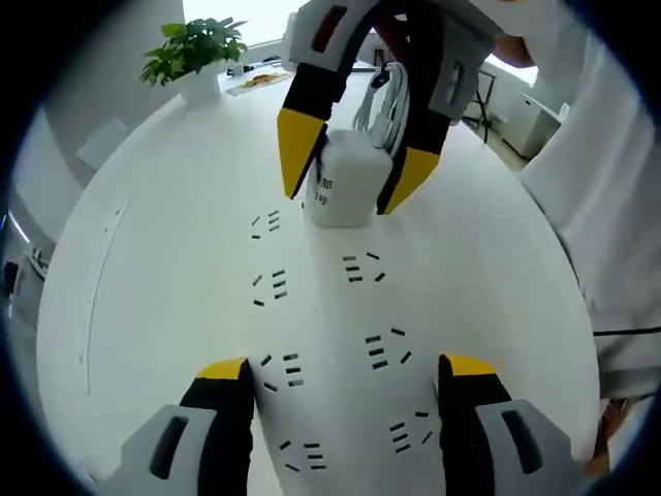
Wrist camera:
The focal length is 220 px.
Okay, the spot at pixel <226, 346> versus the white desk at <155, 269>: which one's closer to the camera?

the spot at pixel <226, 346>

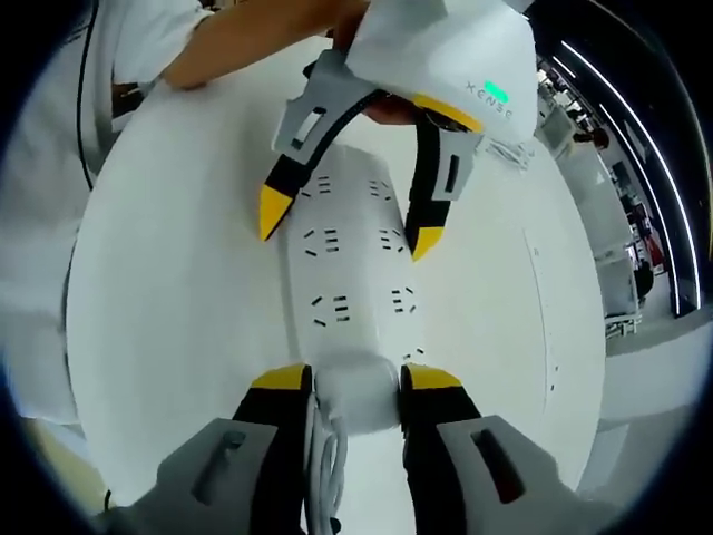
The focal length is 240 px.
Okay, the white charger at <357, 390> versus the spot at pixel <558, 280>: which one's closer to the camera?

the white charger at <357, 390>

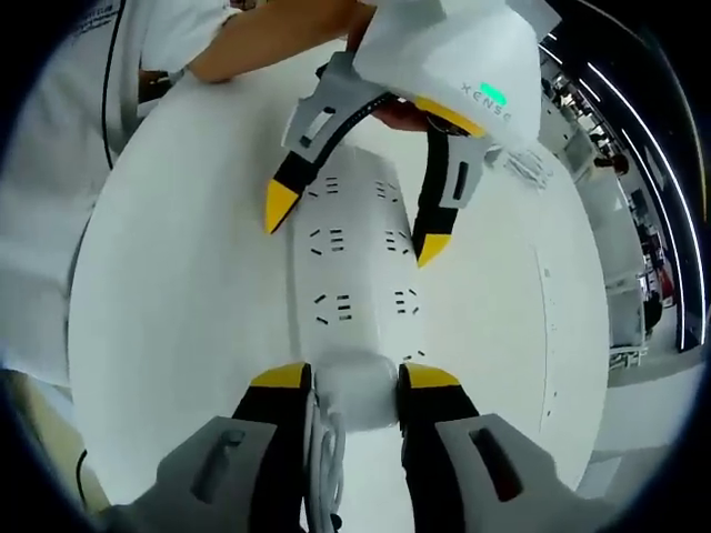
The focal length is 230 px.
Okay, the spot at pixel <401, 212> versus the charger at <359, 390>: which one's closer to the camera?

the charger at <359, 390>

